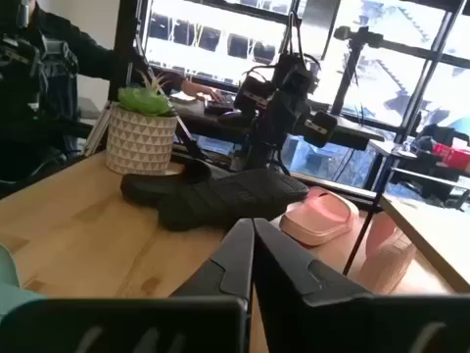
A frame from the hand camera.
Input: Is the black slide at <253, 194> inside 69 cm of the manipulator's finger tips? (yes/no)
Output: yes
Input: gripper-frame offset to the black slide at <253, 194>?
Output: 3.4 cm right, then 15.1 cm down, then 38.0 cm forward
